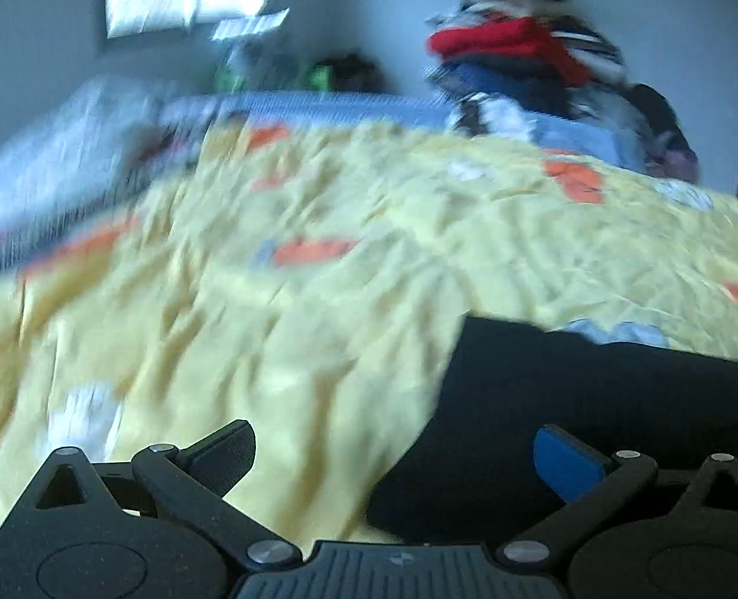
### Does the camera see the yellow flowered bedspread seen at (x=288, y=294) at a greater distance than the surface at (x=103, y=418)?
yes

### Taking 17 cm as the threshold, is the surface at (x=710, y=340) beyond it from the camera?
yes

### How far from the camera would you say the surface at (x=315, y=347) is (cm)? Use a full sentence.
The camera is separated from the surface at (x=315, y=347) by 24.7 cm.

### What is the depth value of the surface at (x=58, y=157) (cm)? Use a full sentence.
In camera coordinates, the surface at (x=58, y=157) has a depth of 65.4 cm.

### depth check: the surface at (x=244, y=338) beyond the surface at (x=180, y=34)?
no

